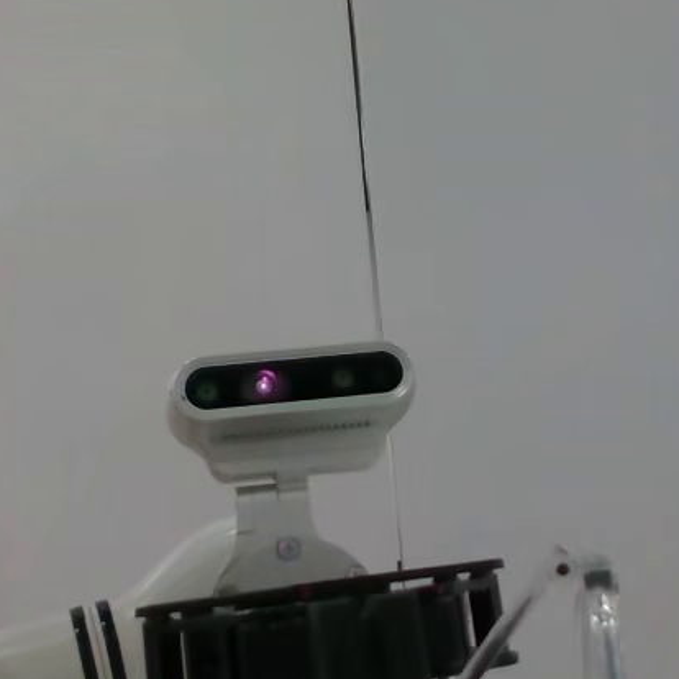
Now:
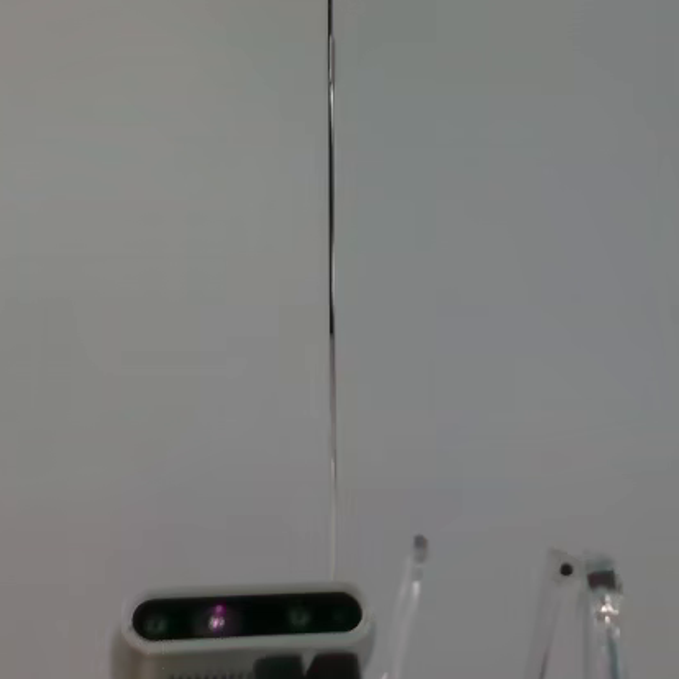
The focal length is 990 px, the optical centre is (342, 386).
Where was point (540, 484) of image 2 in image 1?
[582, 349]
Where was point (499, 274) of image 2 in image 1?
[529, 145]
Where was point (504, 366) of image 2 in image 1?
[539, 237]
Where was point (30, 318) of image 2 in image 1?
[78, 234]
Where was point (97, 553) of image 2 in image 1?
[169, 449]
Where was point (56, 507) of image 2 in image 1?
[126, 410]
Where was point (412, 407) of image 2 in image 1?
[452, 286]
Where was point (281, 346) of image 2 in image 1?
[320, 238]
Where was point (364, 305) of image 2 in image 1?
[398, 190]
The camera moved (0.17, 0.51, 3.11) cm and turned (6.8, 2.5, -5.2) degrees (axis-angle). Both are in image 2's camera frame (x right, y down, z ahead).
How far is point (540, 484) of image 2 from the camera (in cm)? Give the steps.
Same point in image 1: (582, 349)
Lens distortion: small
Corrected for the turn = (582, 349) rotated by (-6.8, -2.5, 5.2) degrees = (535, 486)
Shift in x = 535 - 540 = -5 px, too small to triangulate
Estimated depth: about 75.0 cm
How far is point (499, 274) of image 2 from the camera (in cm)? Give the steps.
Same point in image 1: (529, 145)
Lens distortion: small
Corrected for the turn = (529, 145) rotated by (-6.8, -2.5, 5.2) degrees = (496, 283)
Shift in y = 283 - 274 = 9 px, too small to triangulate
Estimated depth: about 79.1 cm
